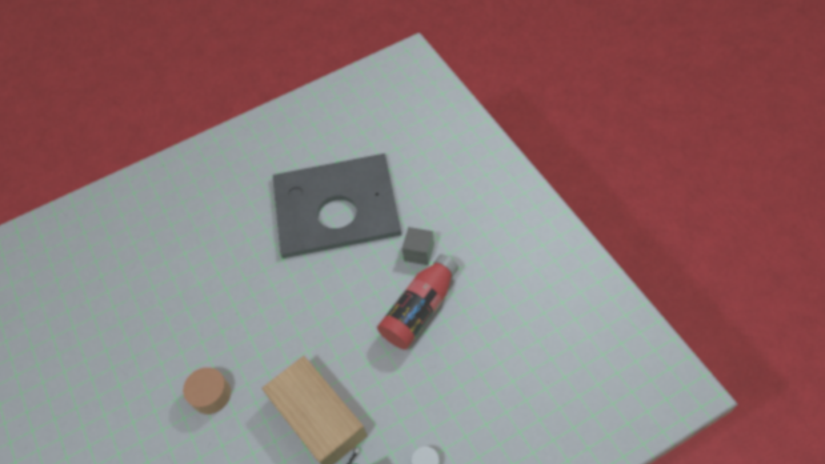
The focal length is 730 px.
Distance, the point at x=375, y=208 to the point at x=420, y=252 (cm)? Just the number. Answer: 10
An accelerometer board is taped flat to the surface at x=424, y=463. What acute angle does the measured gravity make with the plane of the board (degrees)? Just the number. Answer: 89
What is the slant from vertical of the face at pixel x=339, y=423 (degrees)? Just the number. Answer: 90
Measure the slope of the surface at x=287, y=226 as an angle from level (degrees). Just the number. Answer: 0
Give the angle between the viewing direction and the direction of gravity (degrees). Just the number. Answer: 33
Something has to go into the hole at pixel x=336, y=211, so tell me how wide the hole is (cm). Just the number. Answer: 5
